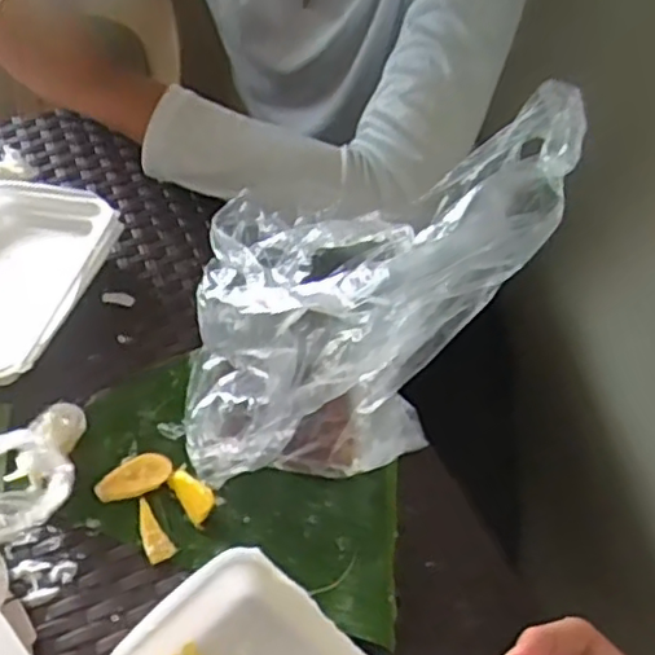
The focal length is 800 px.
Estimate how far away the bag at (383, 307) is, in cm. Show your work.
Opposite edges: (574, 88), (200, 477)
Actual span ≈ 31.5 cm
Apparent span = √((574 − 200)² + (477 − 88)²) = 540 px
Depth = focal length × actual span / apparent span = 800 × 31.5 / 540 = 46.7 cm
